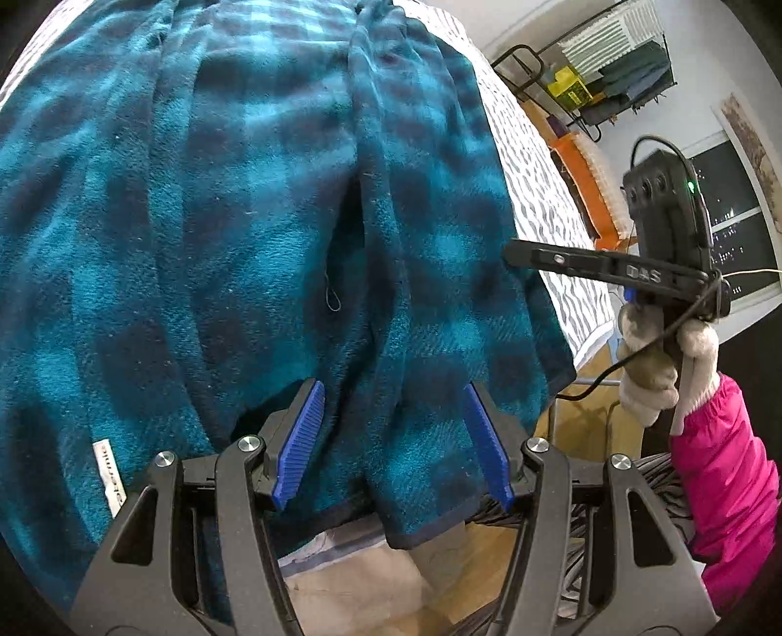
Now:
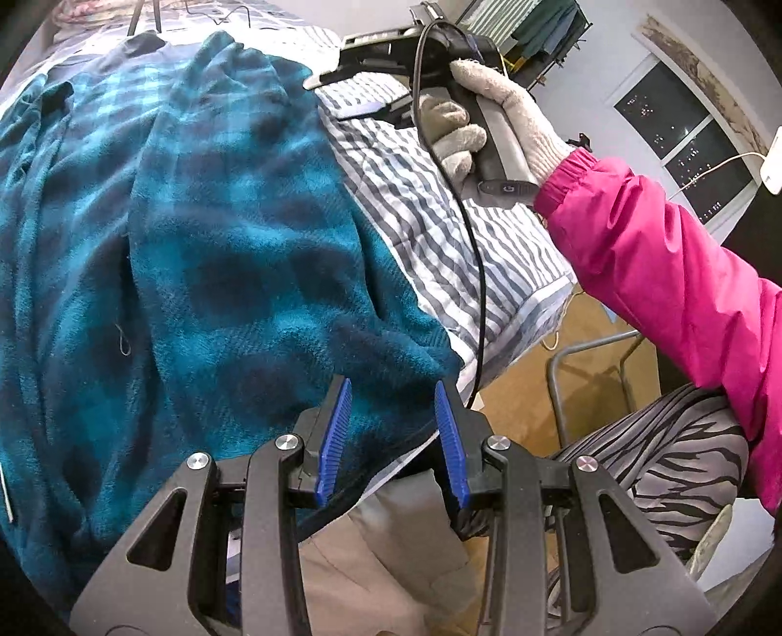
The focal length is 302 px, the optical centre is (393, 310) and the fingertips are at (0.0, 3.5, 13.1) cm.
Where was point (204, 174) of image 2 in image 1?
[417, 142]
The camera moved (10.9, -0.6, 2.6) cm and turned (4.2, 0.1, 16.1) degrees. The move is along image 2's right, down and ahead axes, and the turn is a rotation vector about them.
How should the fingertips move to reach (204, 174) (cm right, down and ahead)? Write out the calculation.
Match in image 1: (417, 142)
Lens distortion: too large to triangulate
Estimated depth: about 16.1 cm
Right of the camera: about -12.9 cm
Down from the camera: about -9.3 cm
From the fingertips = (right, down, depth) - fingertips = (-12.9, -9.3, 16.1) - (0.0, 3.5, 13.1) = (-12.9, -12.8, 3.0) cm
Between the fingers? no
